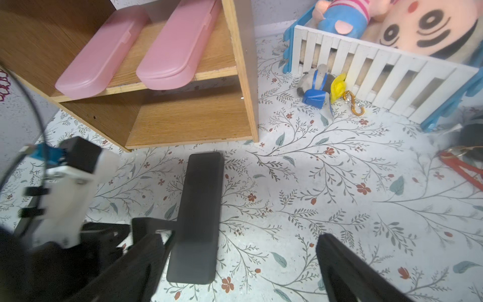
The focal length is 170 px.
Query: How far are you from the pink case at x=166, y=68? Measure from the fingertips. I need it in centimeters. A rough figure will do. Format: JSON
Result: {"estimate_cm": 19}
